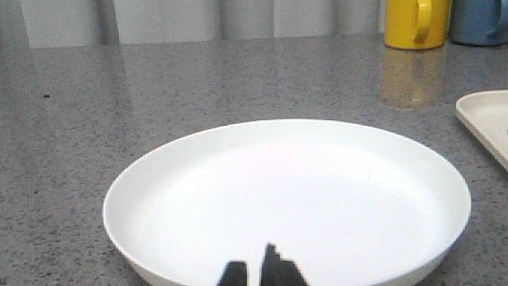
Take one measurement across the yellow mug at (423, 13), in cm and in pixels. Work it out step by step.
True size ~ 6.6 cm
Opposite edges: (386, 13), (449, 13)
Size in pixels = 449 - 386 = 63 px
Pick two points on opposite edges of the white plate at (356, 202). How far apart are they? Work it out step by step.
True size ~ 17.1 cm
Opposite edges: (104, 204), (464, 224)
Size in pixels = sqrt((464 - 104)**2 + (224 - 204)**2) = 361 px
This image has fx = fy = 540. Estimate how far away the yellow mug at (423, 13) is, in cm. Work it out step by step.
Distance from the camera = focal length * true size / size in pixels = 540 * 6.6 / 63 = 56.6 cm
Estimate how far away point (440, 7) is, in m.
0.580
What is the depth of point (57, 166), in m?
0.369
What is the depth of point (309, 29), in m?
0.695
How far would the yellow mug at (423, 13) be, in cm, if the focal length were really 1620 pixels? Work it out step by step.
Distance from the camera = focal length * true size / size in pixels = 1620 * 6.6 / 63 = 169.7 cm
